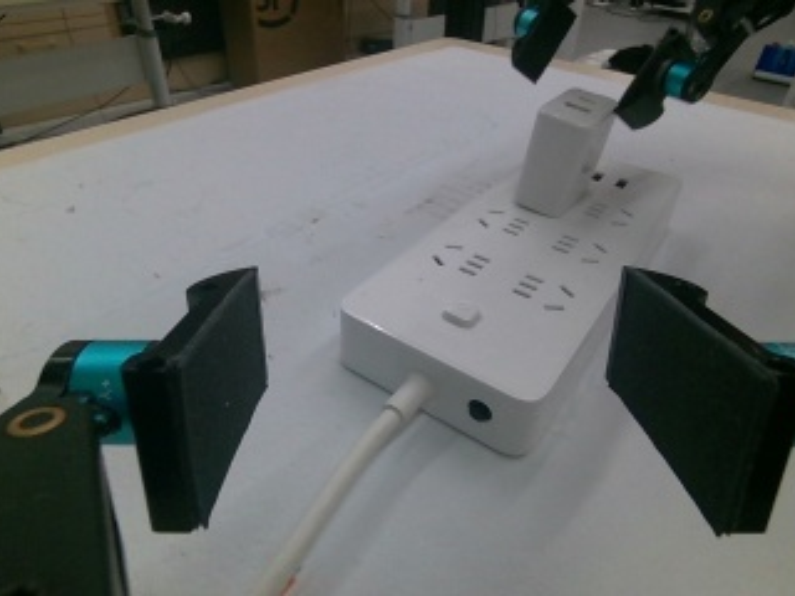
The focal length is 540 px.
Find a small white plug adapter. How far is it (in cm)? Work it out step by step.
Position in the image: (575, 117)
Edge pixels: (544, 211), (583, 94)
Span in the image = sqrt((583 - 544)**2 + (211 - 94)**2) = 123 px
True span ~ 6.0 cm
Depth = focal length * true span / span in the image = 540 * 6.0 / 123 = 26.3 cm
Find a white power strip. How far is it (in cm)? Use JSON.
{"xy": [480, 314], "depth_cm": 20.6}
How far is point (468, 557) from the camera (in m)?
0.16
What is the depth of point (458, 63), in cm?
65.5
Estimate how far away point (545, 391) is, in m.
0.18
